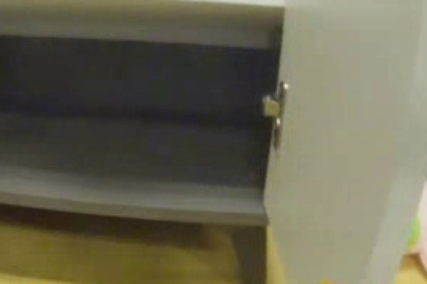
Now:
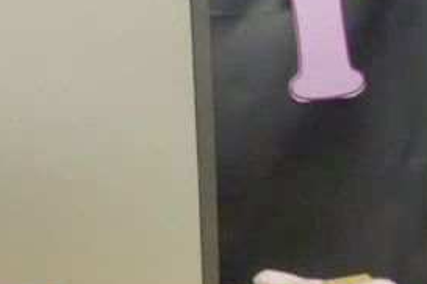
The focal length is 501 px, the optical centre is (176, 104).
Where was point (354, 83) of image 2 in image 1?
out of view
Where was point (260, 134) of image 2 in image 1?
hidden
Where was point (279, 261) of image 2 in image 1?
hidden
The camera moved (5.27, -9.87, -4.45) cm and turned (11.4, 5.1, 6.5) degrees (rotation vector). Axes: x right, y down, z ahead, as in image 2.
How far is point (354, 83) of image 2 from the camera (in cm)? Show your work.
Same point in image 1: out of view, so can't triangulate
Depth by eye ~ 96.8 cm
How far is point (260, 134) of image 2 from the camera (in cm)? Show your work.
Same point in image 1: hidden, so can't triangulate
Depth by eye ~ 98.6 cm
